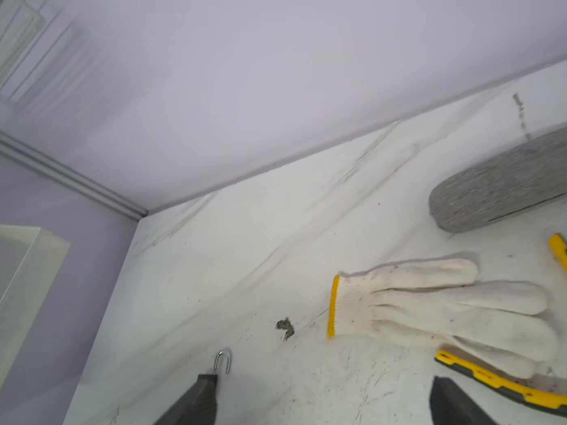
distance from camera to the glove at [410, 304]? In mm, please.
275 millimetres
Does the glove lie left or right of the jaws?
right
